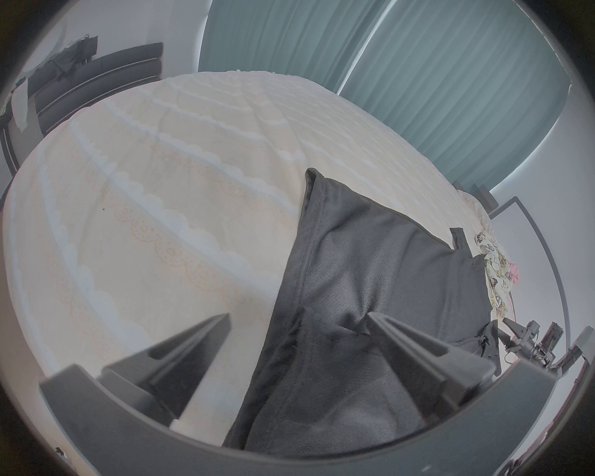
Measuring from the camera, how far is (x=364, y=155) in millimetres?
310

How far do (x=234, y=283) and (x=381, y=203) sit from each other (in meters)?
0.233

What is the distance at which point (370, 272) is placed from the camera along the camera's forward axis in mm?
136

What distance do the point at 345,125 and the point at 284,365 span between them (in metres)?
0.535

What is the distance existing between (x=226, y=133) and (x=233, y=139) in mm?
19

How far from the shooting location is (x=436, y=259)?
208 mm

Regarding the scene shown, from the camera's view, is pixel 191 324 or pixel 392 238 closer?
pixel 191 324

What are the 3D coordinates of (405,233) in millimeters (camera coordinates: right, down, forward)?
(149, -6, 195)

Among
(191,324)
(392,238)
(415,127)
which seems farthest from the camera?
(415,127)

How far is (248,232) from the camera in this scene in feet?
0.405

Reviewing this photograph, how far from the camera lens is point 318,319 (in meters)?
0.102

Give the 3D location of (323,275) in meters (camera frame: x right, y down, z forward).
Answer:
(0.021, 0.029, 0.120)

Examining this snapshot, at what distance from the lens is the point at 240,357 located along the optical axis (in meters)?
0.080

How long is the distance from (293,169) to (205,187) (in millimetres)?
103

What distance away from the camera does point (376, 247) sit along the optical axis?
155 mm

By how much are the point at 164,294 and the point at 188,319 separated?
0.071 feet

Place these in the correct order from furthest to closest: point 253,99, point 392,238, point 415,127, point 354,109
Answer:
point 415,127 > point 354,109 > point 253,99 > point 392,238

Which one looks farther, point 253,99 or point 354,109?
point 354,109

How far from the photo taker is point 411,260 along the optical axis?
0.583 feet

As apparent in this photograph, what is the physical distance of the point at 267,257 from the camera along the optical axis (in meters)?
0.119

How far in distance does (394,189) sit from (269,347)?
333 millimetres

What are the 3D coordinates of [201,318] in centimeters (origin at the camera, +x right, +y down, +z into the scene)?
(-5.7, 4.9, 8.2)
